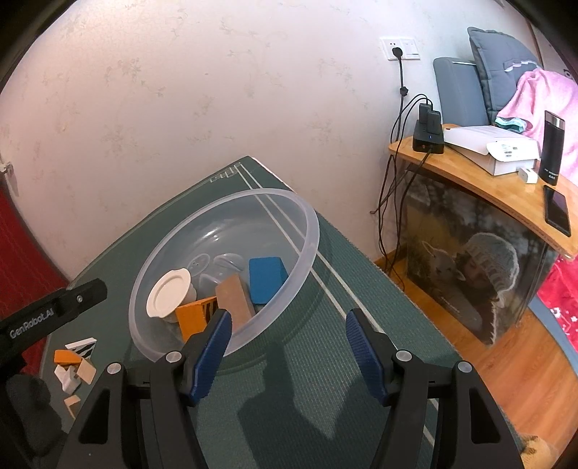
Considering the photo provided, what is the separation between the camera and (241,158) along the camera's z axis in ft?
1.72

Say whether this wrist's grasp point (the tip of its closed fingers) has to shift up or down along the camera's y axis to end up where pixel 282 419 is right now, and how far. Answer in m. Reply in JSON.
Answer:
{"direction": "down", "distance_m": 0.069}

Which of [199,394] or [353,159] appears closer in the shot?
[199,394]

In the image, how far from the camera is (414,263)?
77.6cm

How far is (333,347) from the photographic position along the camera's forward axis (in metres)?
0.14

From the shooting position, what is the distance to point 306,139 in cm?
54.9

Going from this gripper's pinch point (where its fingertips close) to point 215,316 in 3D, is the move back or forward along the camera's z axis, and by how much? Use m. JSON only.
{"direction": "back", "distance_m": 0.028}

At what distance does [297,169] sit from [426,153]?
14.11 inches

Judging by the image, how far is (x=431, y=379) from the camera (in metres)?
0.06

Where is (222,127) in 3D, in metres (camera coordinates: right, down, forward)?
(-0.170, -0.313, 0.468)

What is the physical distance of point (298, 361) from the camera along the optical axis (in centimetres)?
14.0

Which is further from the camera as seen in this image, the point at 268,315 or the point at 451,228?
the point at 451,228

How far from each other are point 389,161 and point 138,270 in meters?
0.75

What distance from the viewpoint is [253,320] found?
131 millimetres

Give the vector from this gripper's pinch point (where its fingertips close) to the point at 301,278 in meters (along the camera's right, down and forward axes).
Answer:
(0.006, -0.020, 0.018)

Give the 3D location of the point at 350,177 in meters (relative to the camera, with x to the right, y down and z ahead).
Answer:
(0.188, -0.238, 0.652)

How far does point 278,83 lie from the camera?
44.1 cm

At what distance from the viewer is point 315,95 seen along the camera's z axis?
482mm

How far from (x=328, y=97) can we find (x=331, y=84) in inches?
1.74

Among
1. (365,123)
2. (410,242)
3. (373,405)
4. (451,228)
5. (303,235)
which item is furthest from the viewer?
(410,242)

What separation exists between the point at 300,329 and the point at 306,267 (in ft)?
0.16

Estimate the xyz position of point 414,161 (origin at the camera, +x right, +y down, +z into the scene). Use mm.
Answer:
(313, -233, 467)

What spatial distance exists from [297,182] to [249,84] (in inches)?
12.19

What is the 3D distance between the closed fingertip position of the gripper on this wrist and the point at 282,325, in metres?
0.04

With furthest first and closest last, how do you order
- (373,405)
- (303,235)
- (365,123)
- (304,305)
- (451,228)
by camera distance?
(365,123)
(451,228)
(303,235)
(304,305)
(373,405)

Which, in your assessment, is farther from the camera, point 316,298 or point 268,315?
point 316,298

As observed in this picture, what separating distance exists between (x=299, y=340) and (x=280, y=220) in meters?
0.15
